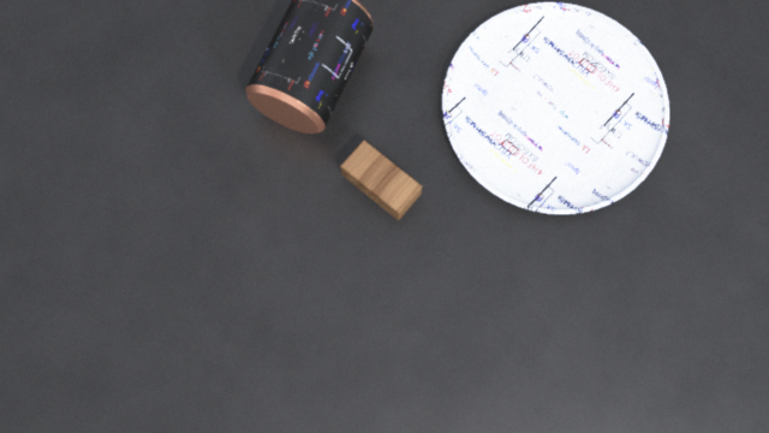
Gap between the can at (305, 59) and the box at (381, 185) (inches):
1.2
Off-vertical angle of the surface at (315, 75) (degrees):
59
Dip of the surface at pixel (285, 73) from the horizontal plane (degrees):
4
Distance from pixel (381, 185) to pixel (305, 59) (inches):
4.8
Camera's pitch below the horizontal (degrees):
76
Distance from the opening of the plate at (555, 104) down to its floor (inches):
0.5
